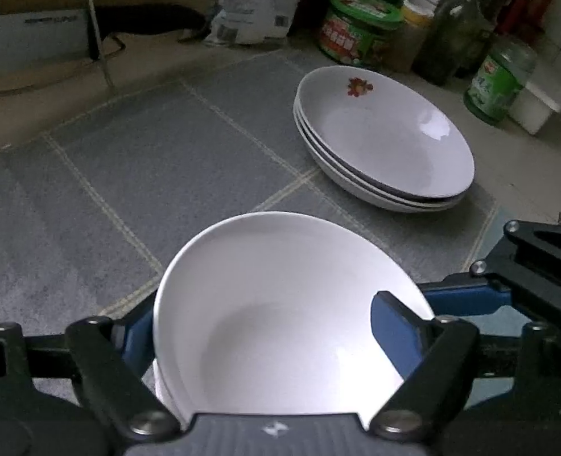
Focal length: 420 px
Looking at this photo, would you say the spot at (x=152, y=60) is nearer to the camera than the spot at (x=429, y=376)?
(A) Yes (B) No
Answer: B
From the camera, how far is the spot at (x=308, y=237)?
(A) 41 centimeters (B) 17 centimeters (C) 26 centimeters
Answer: B
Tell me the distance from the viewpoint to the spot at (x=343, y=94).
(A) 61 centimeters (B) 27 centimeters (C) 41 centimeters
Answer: C
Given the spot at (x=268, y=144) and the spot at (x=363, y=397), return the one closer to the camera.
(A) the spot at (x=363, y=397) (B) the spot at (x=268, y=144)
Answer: A
